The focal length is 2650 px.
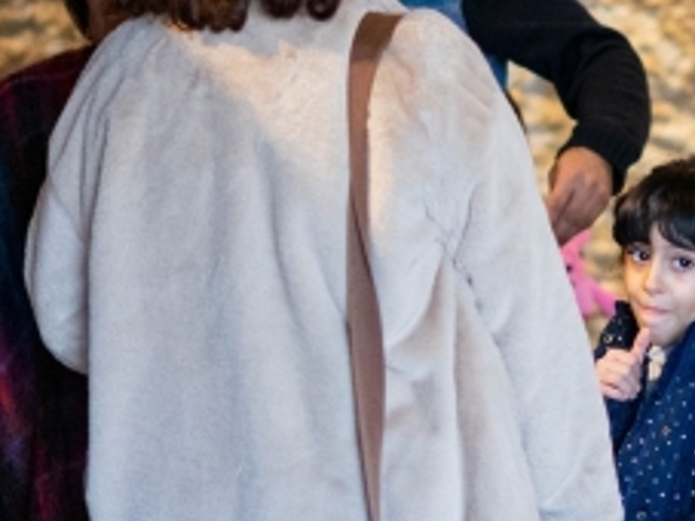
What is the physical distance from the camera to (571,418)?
8.60ft

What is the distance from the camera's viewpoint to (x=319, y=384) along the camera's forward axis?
8.36 feet

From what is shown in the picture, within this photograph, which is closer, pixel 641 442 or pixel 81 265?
pixel 81 265

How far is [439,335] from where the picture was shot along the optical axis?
2.52 m

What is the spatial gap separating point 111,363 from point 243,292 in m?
0.16

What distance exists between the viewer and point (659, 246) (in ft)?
11.2

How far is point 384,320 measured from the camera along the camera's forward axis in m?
2.51

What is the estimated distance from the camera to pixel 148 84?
8.51 feet

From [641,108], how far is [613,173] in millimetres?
121

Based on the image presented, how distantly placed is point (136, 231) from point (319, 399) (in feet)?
0.79

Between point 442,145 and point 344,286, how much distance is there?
0.16 metres

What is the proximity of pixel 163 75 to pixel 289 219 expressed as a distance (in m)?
0.20

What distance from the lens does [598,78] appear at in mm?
3376

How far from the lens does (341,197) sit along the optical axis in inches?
99.2

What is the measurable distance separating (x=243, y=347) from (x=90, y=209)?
231 millimetres

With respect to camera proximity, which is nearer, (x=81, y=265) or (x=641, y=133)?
(x=81, y=265)

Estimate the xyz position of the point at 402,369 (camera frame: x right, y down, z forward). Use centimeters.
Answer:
(5, 10, 252)

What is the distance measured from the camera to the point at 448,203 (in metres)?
2.53

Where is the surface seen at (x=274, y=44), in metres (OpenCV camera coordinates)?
(-0.07, -0.21, 2.56)

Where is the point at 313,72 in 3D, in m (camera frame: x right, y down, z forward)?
(-0.03, -0.18, 2.54)

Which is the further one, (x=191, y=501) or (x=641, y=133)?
(x=641, y=133)
